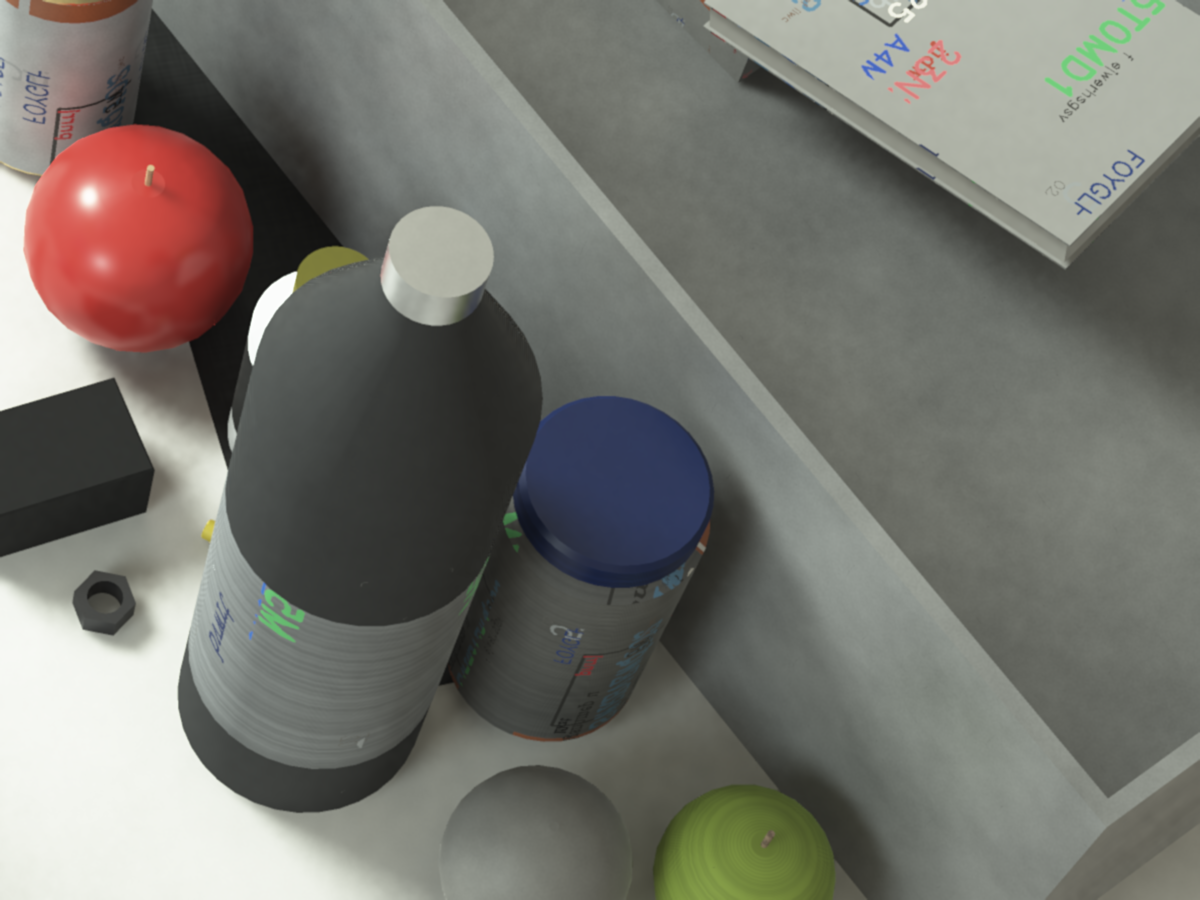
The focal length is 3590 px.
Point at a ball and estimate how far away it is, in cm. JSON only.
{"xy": [535, 840], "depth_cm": 120.4}
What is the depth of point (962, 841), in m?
1.212
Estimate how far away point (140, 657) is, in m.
1.278
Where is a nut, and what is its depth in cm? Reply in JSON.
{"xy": [108, 587], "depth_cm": 128.2}
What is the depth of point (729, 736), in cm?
131.0
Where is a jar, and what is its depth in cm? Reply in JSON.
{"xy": [584, 569], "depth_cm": 117.5}
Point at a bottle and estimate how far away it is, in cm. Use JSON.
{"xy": [357, 517], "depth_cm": 106.5}
